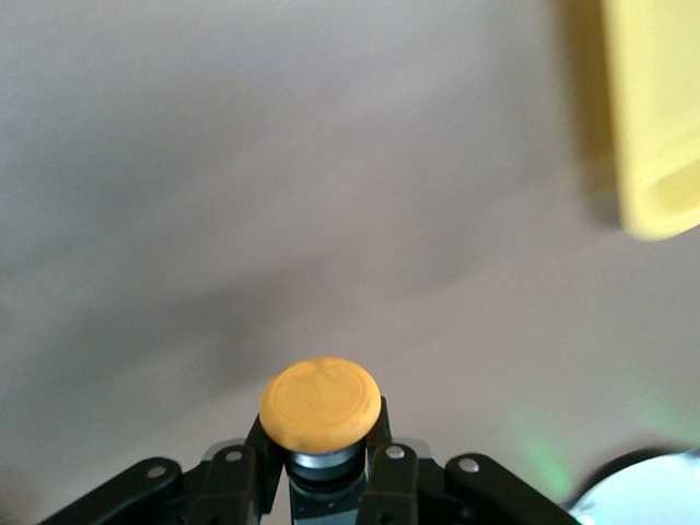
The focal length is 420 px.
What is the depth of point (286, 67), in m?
0.198
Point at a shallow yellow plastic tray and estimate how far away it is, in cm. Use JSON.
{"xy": [652, 35], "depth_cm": 22.3}
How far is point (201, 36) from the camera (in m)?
0.184
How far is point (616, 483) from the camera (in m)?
0.467
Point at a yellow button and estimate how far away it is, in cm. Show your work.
Pixel: (322, 404)
Edge pixels: (260, 405), (380, 405)
Apparent size = 380 - 260 = 120 px
True size ~ 3.8 cm
Distance from the camera = focal length * true size / apparent size = 420 * 3.8 / 120 = 13.3 cm
